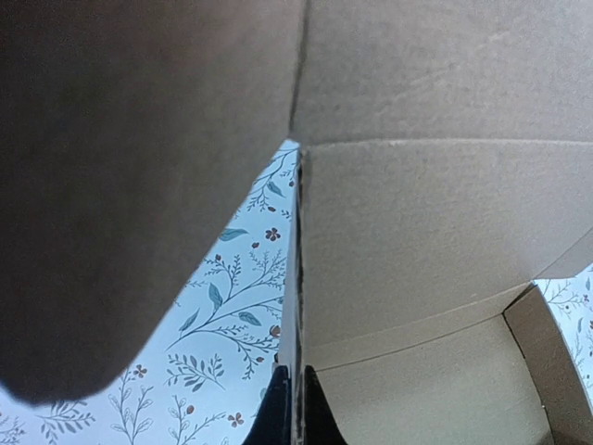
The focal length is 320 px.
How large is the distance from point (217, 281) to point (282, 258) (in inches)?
2.79

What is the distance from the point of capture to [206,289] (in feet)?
0.957

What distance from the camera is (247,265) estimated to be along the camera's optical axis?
1.034ft

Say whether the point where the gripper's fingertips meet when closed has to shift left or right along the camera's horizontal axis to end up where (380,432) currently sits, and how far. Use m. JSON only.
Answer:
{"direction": "right", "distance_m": 0.070}

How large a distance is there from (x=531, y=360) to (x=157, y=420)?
34.8 cm

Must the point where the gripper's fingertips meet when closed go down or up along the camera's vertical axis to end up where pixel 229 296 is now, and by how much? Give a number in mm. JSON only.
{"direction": "down", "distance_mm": 22}

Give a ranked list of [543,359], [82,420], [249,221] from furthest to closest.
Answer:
[249,221]
[543,359]
[82,420]

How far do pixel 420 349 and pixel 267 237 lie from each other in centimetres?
19.2

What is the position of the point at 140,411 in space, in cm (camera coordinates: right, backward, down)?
(-12.8, -20.8, 16.2)

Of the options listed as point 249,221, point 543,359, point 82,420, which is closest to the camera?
point 82,420

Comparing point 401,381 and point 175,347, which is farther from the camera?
point 175,347

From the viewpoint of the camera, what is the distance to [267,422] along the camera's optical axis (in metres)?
0.062

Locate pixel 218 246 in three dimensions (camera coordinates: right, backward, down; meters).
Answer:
(-0.080, -0.325, 0.030)

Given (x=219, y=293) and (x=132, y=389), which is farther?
(x=219, y=293)

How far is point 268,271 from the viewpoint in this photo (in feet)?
1.027

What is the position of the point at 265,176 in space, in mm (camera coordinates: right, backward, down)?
(-36, -402, -52)

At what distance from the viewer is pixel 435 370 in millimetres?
233

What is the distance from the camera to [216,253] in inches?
12.56

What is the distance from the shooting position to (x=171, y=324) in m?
0.265

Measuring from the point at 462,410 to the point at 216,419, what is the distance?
0.685 feet

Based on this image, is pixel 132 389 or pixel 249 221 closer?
pixel 132 389

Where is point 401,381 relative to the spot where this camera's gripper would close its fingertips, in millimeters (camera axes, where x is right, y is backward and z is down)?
(90, -137, 84)

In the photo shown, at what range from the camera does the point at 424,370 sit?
23.4 cm

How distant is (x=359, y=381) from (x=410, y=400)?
50mm

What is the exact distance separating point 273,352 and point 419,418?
13.9 cm

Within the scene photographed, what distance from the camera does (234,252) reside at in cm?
32.3

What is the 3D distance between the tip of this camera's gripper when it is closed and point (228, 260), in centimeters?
23.4
